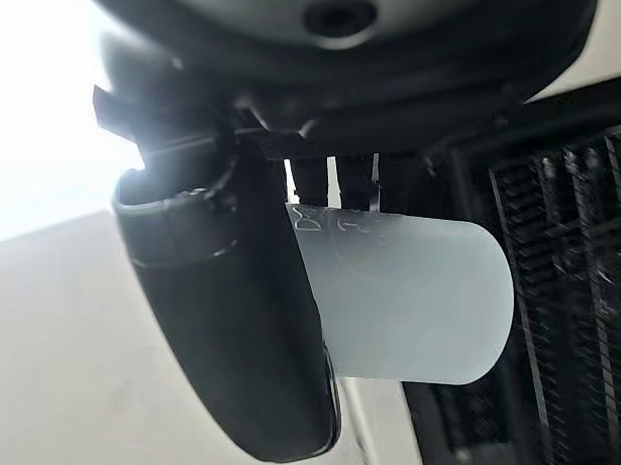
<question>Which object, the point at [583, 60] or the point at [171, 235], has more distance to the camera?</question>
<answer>It's the point at [583, 60].</answer>
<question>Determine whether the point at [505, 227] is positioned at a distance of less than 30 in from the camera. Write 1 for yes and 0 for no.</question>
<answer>1</answer>
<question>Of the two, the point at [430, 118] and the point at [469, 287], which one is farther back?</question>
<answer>That would be the point at [469, 287].</answer>
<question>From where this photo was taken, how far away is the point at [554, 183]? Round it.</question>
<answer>12 in.</answer>
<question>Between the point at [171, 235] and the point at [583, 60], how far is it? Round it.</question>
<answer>Somewhere around 17 in.</answer>
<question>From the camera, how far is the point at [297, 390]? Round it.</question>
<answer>3 in, roughly.</answer>
